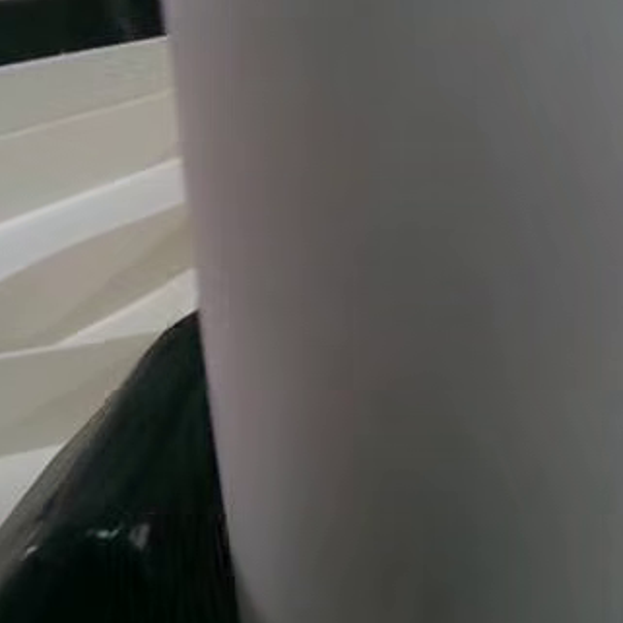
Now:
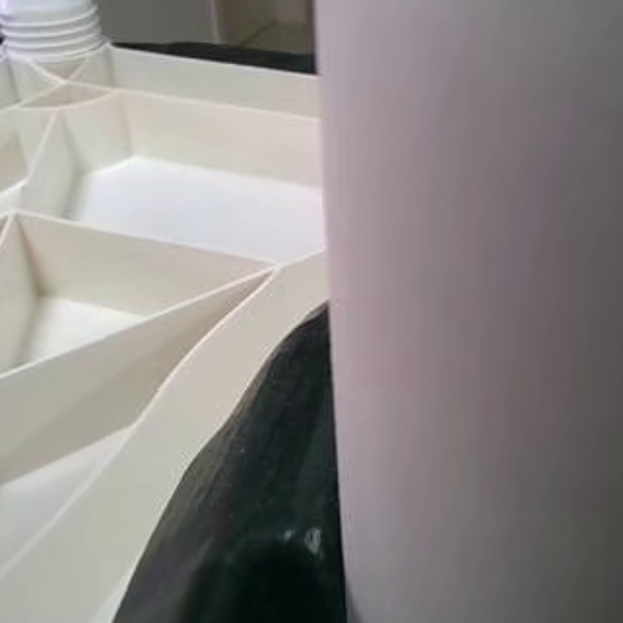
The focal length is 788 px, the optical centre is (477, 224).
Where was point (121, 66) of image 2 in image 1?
hidden
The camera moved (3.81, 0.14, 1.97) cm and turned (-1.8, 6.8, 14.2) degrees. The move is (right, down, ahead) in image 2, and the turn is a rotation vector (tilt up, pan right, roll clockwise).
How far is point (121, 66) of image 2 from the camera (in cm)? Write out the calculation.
Same point in image 1: hidden, so can't triangulate
Depth by eye ≈ 36.6 cm
